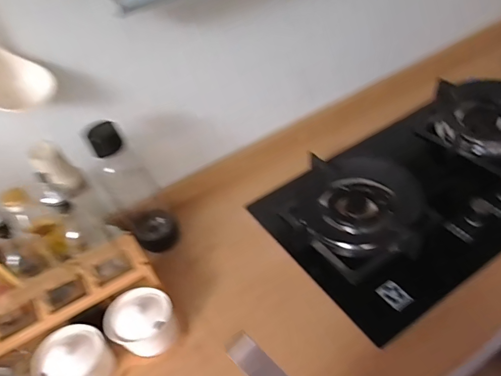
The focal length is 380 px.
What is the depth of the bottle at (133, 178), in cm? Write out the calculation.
Endpoints: (92, 125), (169, 249)
True span ≈ 25.8 cm
Apparent span = √((169 - 92)² + (249 - 125)²) = 146 px
Depth = focal length · true span / apparent span = 380 · 25.8 / 146 = 67.2 cm
